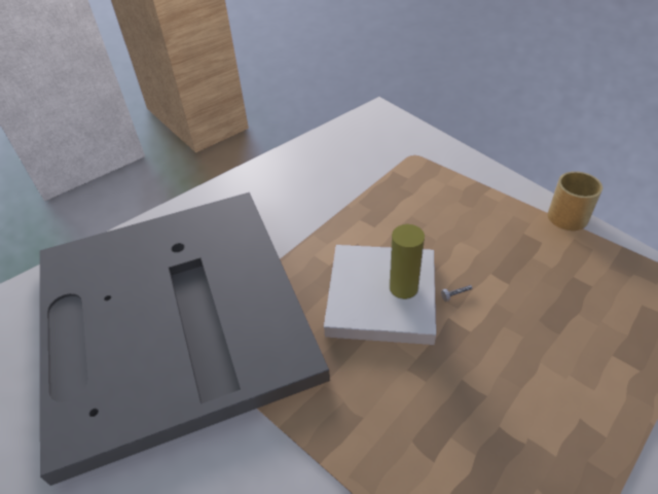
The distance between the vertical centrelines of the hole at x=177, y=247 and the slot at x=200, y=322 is 8.3 cm.
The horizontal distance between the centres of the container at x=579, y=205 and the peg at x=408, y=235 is 17.5 cm.
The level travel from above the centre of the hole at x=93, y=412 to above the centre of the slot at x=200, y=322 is 9.0 cm.
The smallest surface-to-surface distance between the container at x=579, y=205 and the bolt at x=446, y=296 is 11.0 cm.
